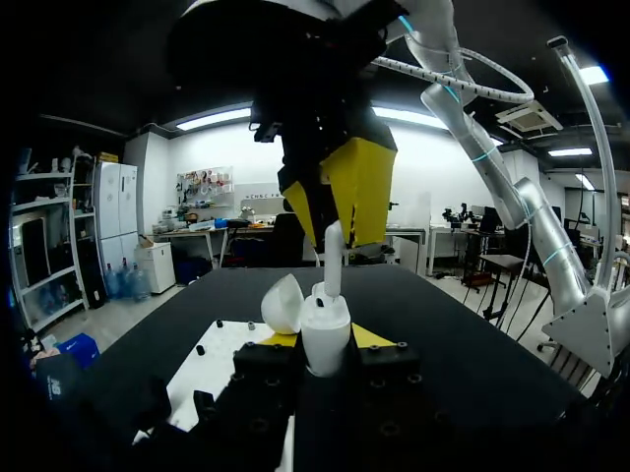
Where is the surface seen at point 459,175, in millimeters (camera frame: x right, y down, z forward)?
(2366, -1321, 3097)

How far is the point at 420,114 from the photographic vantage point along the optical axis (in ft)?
8.00

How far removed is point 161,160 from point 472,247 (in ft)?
18.09

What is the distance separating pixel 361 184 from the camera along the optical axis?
0.07 meters

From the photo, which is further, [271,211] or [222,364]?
[271,211]

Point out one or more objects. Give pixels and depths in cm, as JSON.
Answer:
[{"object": "white earbud case", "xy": [325, 325], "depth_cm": 8.4}]

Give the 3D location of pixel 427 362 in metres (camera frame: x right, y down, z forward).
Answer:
(0.135, 0.158, 0.232)

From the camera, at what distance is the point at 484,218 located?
2.10m

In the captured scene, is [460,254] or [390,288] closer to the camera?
[390,288]

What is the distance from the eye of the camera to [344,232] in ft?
0.26

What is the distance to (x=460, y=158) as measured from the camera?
306.4 centimetres

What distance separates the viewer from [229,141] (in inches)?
111.64

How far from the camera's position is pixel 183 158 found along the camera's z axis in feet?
9.18

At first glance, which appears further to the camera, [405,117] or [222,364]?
[405,117]

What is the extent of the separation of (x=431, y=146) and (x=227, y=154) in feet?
11.38

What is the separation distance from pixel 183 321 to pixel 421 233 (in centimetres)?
252.7

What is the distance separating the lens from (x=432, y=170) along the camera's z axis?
3.06m
